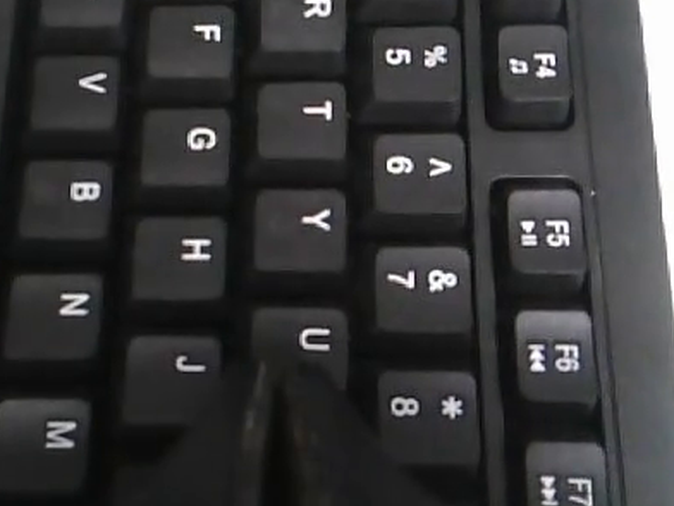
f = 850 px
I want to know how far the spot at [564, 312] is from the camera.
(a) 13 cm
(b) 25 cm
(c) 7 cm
a
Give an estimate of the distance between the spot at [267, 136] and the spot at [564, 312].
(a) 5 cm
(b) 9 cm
a
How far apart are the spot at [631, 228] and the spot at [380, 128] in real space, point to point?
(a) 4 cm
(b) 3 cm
a
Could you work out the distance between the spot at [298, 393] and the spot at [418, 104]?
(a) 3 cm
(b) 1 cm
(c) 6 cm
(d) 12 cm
c
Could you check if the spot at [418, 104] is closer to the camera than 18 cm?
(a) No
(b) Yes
b
